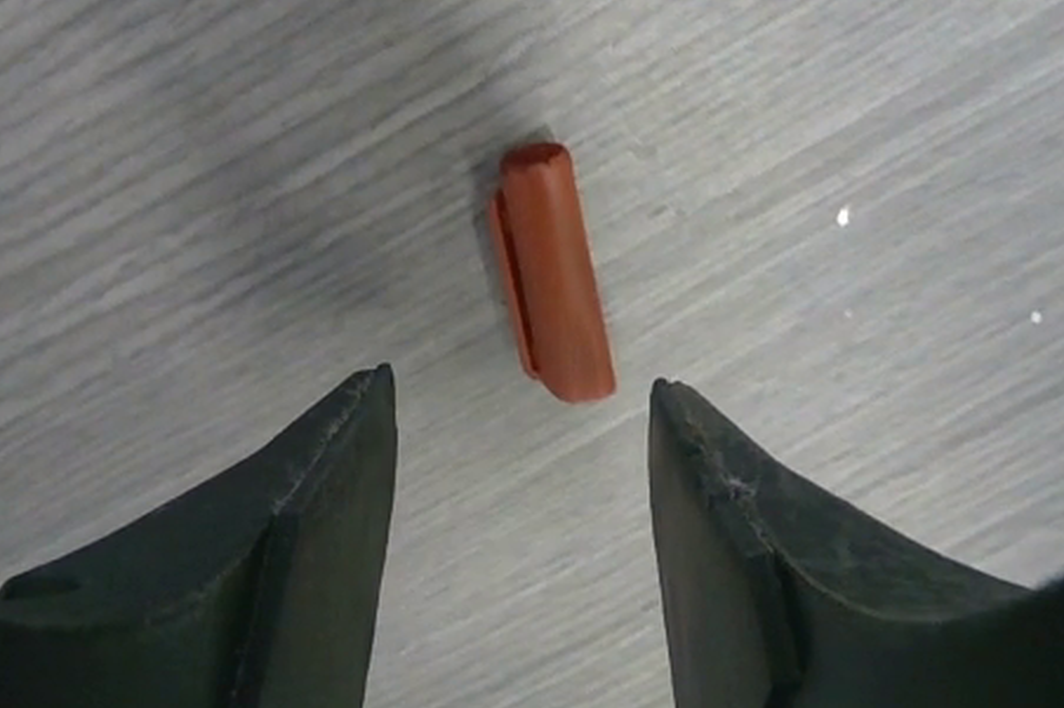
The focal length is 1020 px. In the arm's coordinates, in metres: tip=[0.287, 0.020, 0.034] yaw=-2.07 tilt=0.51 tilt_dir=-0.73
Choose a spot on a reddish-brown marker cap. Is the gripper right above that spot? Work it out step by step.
Reddish-brown marker cap: at (533, 210)
Where the gripper would land: (505, 341)
Error right in the image ≈ 0.004 m
Error up in the image ≈ 0.024 m
Image right, in the arm's axes = (cos(yaw), sin(yaw)) = (cos(-2.07), sin(-2.07)) = (-0.479, -0.878)
Image up, in the arm's axes = (-sin(yaw), cos(yaw)) = (0.878, -0.479)
Move = error right × image right + error up × image up = 0.004 × (-0.479, -0.878) + 0.024 × (0.878, -0.479) = (0.019, -0.015) m
New position = tip + move = (0.287, 0.020) + (0.019, -0.015) = (0.306, 0.005) m
Length of the move = √(0.019² + (-0.015)²) = 0.024 m
Lined up (within 0.02 m)? 0.024 ≥ 0.02, so no
